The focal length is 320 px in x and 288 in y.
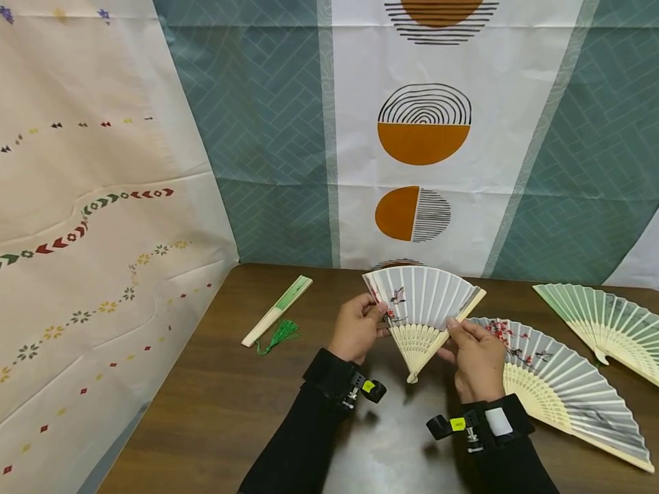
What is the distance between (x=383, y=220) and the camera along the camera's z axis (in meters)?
0.667

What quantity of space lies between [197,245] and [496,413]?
2.218ft

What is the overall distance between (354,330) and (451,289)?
0.187 meters

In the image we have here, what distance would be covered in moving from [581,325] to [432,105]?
543 mm

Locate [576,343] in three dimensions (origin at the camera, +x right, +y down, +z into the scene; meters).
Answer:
(0.462, 0.201, 0.571)

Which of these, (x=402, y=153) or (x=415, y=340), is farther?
(x=402, y=153)

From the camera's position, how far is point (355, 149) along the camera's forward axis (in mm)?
573

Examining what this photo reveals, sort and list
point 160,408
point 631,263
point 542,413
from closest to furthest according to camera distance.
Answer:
point 542,413, point 160,408, point 631,263

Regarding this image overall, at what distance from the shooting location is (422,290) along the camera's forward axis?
517mm

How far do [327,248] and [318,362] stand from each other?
1.132ft

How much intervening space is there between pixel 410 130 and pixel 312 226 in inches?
11.54

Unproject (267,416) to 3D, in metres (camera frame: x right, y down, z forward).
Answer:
(-0.102, 0.311, 0.545)

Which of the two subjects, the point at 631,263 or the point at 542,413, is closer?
the point at 542,413

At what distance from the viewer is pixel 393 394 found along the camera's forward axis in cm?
54.5

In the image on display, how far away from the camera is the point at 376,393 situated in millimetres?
462

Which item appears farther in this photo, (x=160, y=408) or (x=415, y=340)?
(x=160, y=408)

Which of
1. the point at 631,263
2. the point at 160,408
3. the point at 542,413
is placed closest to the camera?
the point at 542,413

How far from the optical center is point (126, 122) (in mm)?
542

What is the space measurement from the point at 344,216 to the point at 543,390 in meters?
0.496

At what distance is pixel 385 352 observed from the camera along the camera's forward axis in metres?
0.616

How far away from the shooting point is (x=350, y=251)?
744 mm

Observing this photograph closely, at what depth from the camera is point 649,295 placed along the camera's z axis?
65.0cm

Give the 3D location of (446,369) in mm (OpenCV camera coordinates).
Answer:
(208, 242, 560)
